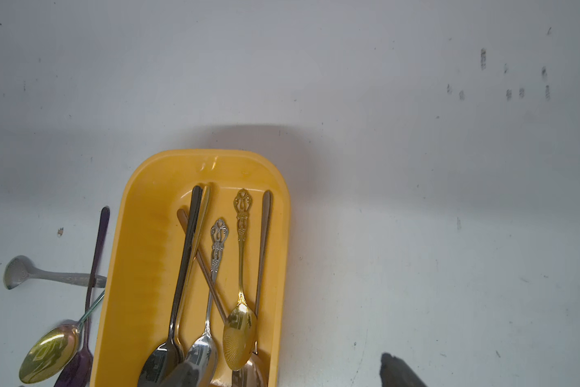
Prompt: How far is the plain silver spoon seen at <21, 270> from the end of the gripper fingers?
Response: 40.5 centimeters

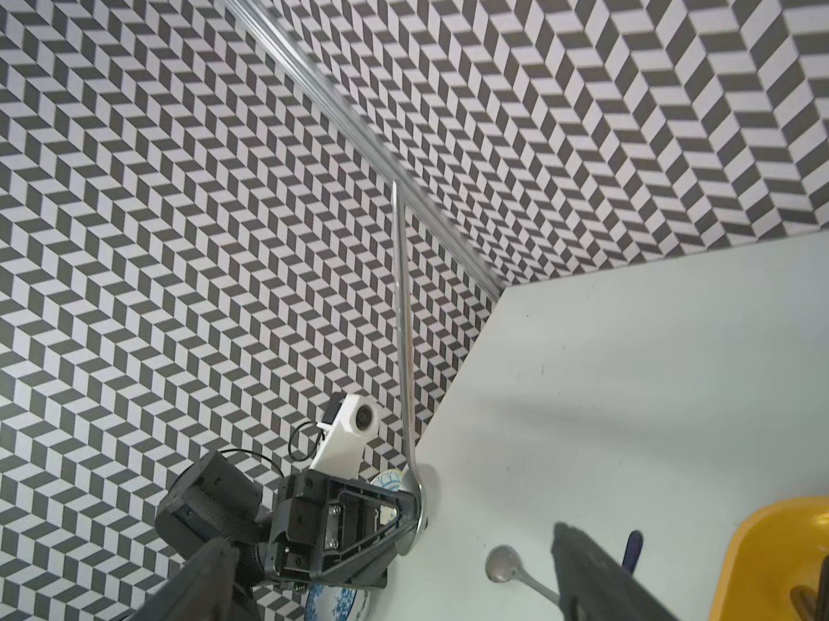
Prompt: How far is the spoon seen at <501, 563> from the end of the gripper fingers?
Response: 39.3 centimeters

